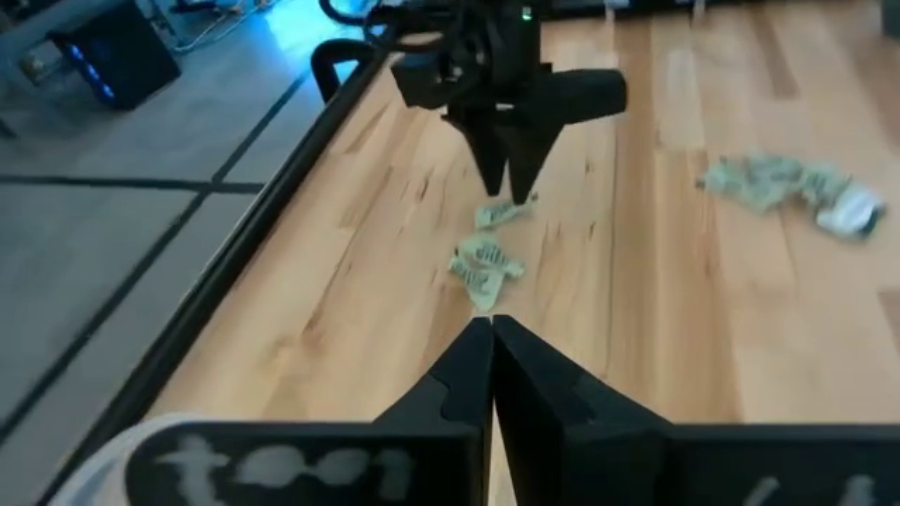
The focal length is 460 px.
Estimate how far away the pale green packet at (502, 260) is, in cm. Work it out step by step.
Real size ≈ 5.5 cm
Opposite edges: (468, 238), (522, 274)
Size in pixels = √((522 − 468)² + (274 − 238)²) = 65 px
Depth = focal length × real size ÷ size in pixels = 460 × 5.5 ÷ 65 = 38.9 cm
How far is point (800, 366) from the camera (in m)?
0.272
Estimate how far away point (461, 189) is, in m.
0.441
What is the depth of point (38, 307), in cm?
184.5
